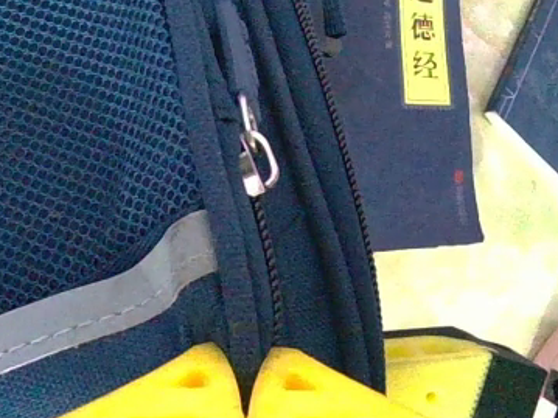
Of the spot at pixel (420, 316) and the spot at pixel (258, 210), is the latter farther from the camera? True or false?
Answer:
false
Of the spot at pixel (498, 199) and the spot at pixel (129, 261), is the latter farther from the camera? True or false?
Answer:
false
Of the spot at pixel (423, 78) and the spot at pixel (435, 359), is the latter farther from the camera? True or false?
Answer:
false
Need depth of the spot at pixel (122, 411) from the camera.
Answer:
7.2cm
